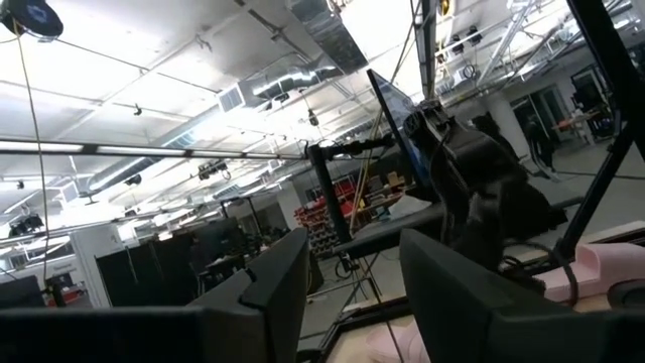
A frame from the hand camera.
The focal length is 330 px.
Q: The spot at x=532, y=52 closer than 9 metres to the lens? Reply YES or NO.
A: YES
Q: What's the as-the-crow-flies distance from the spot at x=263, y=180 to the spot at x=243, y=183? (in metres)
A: 0.31 metres
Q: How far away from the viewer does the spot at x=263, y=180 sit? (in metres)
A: 5.03 metres
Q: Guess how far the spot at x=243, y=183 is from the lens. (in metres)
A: 5.00 metres
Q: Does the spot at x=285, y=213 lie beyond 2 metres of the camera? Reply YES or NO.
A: YES
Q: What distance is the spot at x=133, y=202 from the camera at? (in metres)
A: 4.70 metres
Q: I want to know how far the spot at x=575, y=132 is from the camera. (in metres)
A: 4.51 metres
